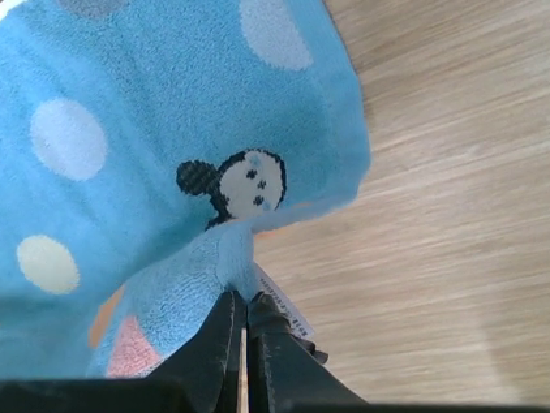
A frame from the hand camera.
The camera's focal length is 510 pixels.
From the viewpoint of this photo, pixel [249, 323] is 113 mm away.
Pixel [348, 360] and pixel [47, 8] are 237 mm apart.
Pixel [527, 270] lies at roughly 235 mm from the camera.
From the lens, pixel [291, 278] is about 271 mm away.
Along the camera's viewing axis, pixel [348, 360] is 286 mm out.
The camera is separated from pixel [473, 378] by 269 mm.
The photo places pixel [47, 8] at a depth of 237 mm.
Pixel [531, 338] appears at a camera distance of 250 mm.
